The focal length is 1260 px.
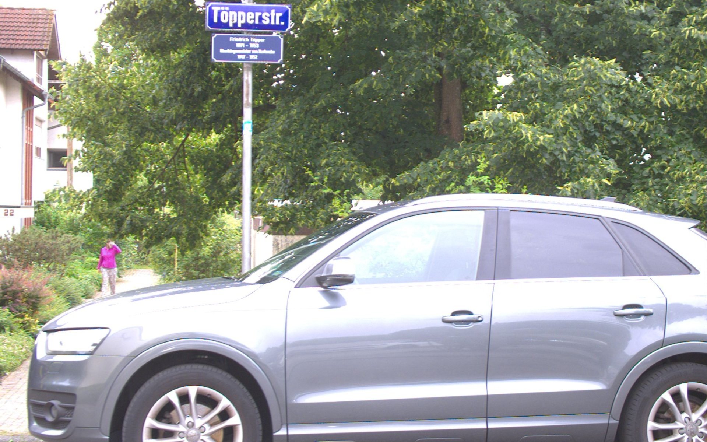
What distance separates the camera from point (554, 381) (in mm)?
6460

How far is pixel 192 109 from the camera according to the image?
14080 mm

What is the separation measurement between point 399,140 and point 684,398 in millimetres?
6923

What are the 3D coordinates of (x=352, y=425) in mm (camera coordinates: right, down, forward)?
(9, 1039, 6302)

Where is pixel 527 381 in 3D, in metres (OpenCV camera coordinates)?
(0.90, 0.83, 6.44)

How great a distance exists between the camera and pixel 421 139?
582 inches

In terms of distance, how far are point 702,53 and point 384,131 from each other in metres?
3.25

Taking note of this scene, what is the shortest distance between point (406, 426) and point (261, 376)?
77cm

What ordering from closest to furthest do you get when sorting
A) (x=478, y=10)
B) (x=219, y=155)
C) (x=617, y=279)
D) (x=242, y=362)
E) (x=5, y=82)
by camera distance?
(x=242, y=362) → (x=617, y=279) → (x=478, y=10) → (x=219, y=155) → (x=5, y=82)

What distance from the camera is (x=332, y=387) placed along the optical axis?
6.33 m

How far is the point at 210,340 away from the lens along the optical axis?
246 inches

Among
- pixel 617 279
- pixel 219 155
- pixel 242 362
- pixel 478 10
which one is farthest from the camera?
pixel 219 155

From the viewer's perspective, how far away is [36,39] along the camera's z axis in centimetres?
4561

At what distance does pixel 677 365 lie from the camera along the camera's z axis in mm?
6500

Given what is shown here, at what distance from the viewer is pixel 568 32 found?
11.1 m

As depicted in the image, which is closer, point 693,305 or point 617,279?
point 693,305

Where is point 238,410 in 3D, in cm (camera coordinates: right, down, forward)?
(-55, 94, 619)

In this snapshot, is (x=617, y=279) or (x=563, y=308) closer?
(x=563, y=308)

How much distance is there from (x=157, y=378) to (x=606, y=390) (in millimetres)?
2312

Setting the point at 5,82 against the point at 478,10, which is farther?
the point at 5,82

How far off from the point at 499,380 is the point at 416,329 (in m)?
0.50

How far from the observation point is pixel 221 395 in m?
6.34

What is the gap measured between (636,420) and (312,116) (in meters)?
6.33
